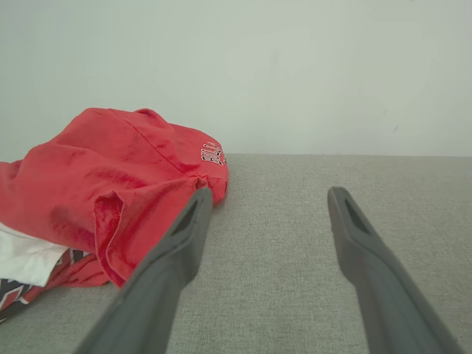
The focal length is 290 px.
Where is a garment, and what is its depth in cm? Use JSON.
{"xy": [72, 209], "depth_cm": 20.3}
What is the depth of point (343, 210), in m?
0.092
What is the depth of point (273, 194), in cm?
35.3
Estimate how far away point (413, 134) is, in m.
0.635
